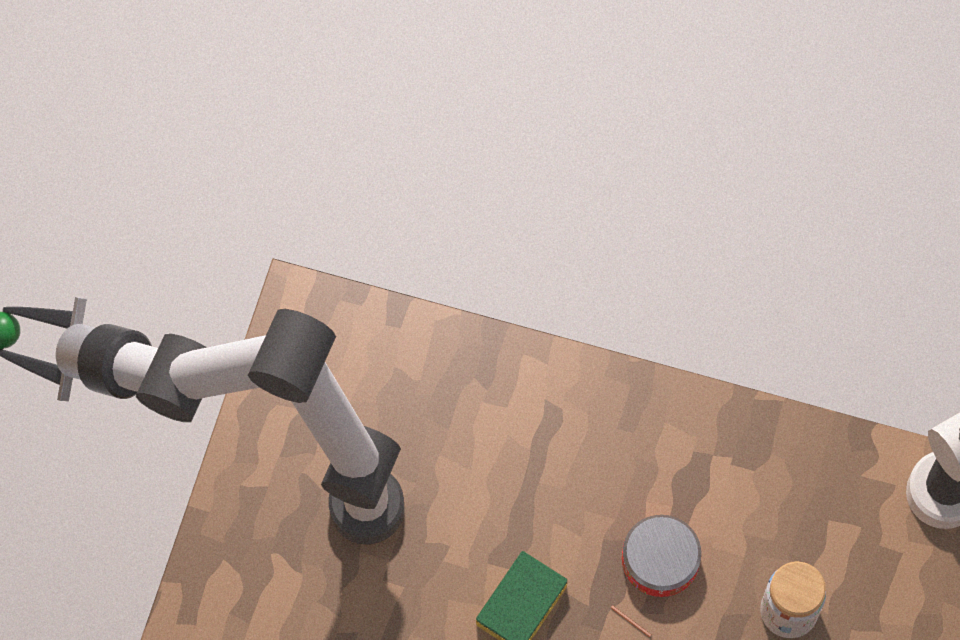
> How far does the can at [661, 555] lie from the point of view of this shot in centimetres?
288
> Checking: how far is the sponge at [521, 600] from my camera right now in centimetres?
287
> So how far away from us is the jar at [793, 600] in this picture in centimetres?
280
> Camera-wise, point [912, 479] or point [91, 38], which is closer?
point [912, 479]
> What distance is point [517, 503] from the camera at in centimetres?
294
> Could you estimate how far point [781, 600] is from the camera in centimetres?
280
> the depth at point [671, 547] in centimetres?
288
